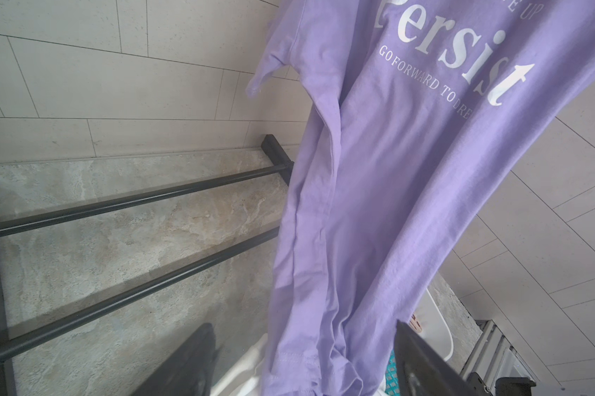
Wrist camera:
- Is the t-shirt located at x=440, y=66 on the gripper's right or left side?
- For the t-shirt located at x=440, y=66, it's right.
- Would moving the gripper 100 mm in its pointing direction leave it still before the t-shirt located at x=440, y=66? Answer yes or no.
- yes
